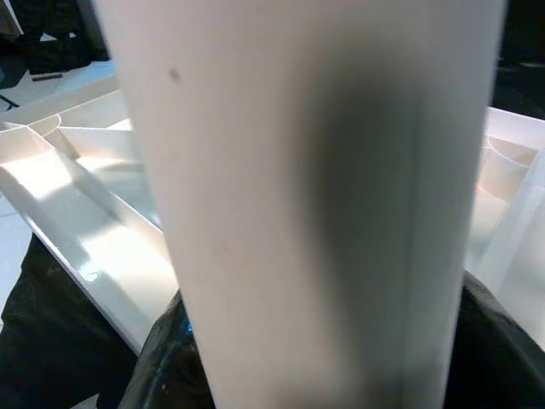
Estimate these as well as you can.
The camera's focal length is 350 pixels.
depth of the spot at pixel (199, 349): 61mm
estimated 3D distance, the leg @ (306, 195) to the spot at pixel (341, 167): 6mm
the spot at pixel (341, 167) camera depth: 45mm
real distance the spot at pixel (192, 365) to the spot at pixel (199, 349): 3mm
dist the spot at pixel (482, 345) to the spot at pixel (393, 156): 41mm
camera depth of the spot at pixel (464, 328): 64mm
